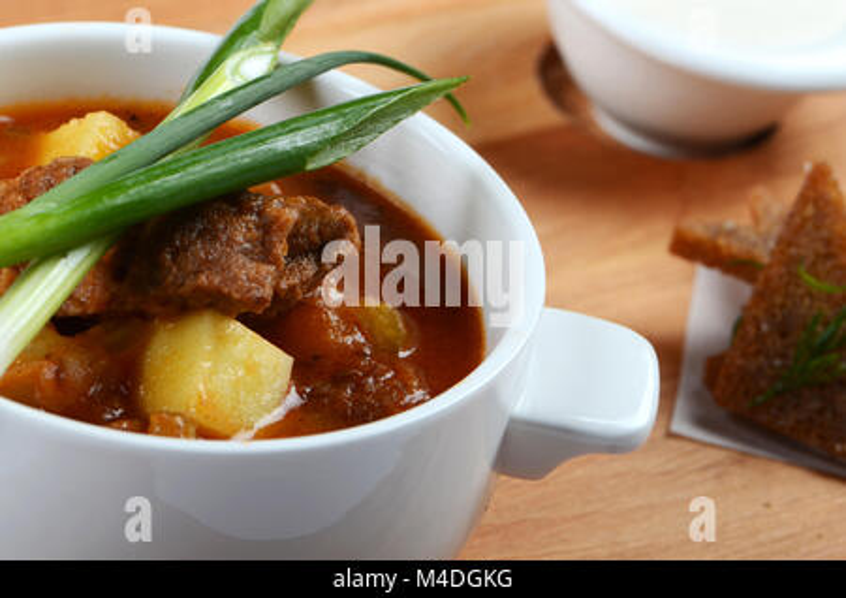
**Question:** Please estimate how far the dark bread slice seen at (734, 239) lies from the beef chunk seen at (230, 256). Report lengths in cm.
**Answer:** 20.4 cm

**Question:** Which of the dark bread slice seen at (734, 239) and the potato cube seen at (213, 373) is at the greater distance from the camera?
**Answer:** the dark bread slice

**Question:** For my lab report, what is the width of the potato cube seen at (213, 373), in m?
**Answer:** 0.026 m

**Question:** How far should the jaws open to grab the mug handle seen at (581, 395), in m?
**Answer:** 0.026 m

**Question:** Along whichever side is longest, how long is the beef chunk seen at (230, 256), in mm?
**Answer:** 44 mm

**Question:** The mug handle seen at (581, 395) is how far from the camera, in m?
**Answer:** 0.355 m

